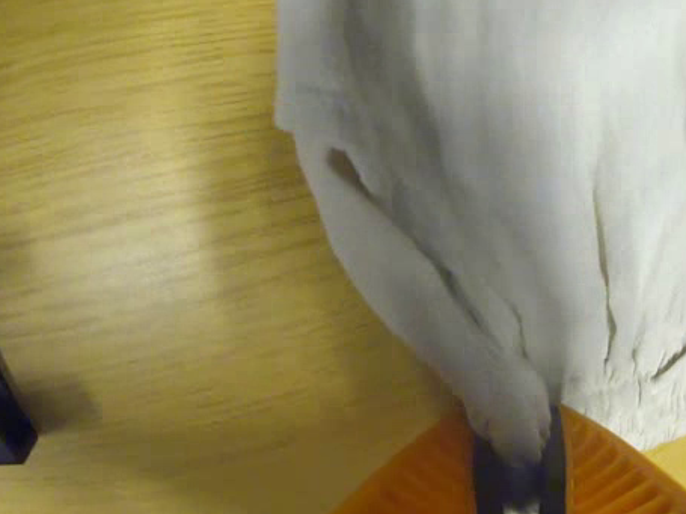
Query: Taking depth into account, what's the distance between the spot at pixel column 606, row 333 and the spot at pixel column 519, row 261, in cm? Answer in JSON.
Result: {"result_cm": 5.0}
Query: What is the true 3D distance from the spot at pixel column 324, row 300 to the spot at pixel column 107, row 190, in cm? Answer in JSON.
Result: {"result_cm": 6.8}
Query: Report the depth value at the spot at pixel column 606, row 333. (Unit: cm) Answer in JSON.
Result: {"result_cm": 14.4}
